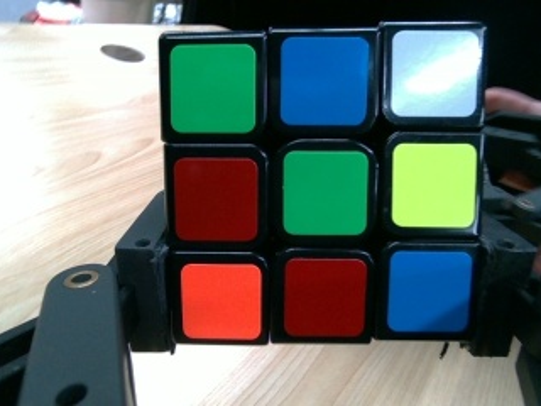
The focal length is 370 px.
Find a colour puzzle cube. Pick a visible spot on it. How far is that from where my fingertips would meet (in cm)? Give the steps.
Where the fingertips would meet: pixel (299, 209), depth ~ 11.2 cm
Colour puzzle cube: pixel (323, 139), depth ~ 7.1 cm
Forward = object depth - fingertip depth = 7.1 - 11.2 = -4.1 cm
Right of the fingertips ~ 0.1 cm
Down from the fingertips ~ -1.4 cm
Distance = sqrt(forward**2 + right**2 + down**2) = sqrt((-4.1)**2 + 0.1**2 + (-1.4)**2) = 4.3 cm
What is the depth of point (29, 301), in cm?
17.9
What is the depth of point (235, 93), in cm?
7.0
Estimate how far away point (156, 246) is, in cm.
7.5
